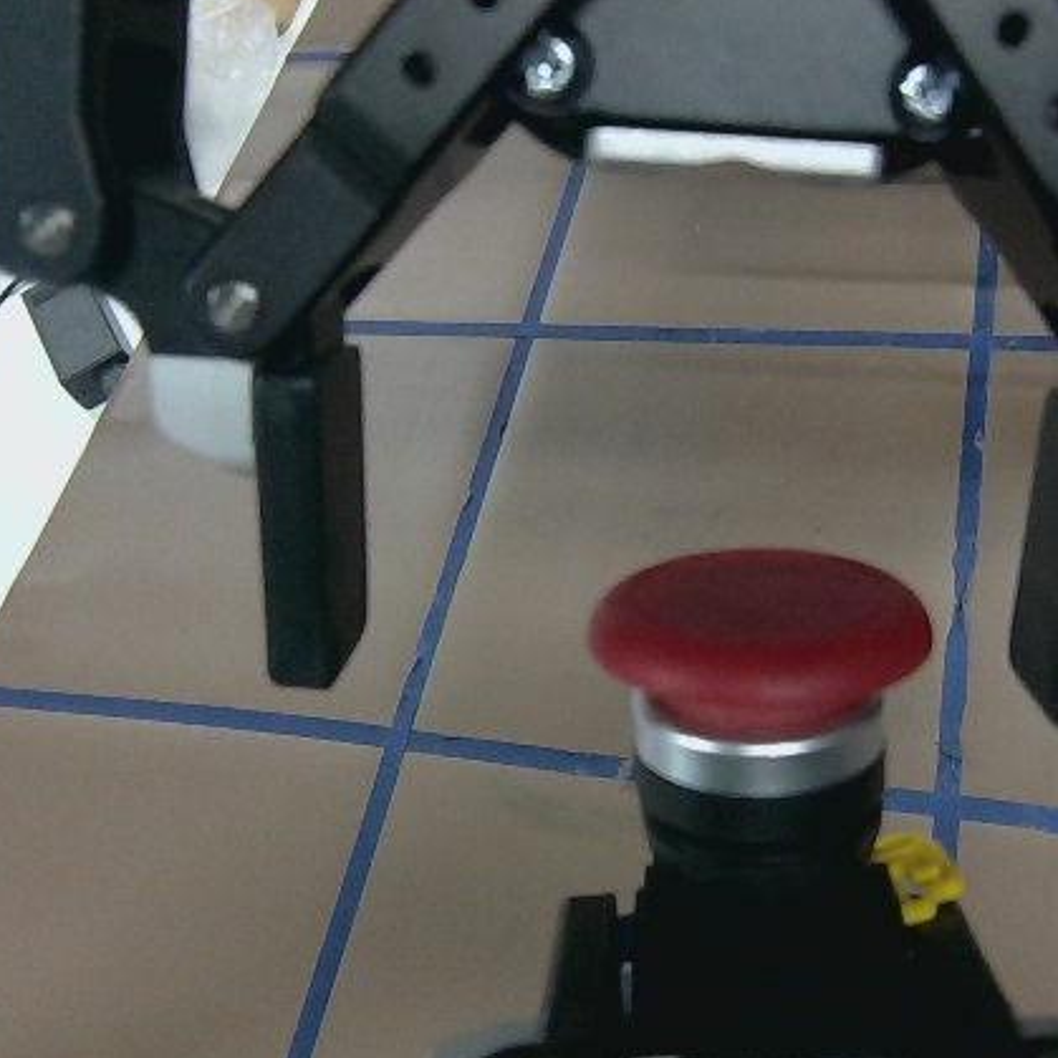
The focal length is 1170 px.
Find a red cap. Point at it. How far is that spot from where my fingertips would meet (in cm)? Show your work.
Where the fingertips would meet: pixel (756, 967), depth: about 16.0 cm
Red cap: pixel (751, 645), depth: about 12.8 cm
Ahead = object depth - fingertip depth = 12.8 - 16.0 = -3.2 cm
Right of the fingertips: about -0.3 cm
Down from the fingertips: about -4.7 cm
Total distance = sqrt(ahead^2 + right^2 + down^2) = sqrt((-3.2)^2 + (-0.3)^2 + (-4.7)^2) = 5.7 cm
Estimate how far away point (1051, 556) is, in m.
0.15
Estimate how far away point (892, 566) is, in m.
0.52
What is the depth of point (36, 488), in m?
0.69
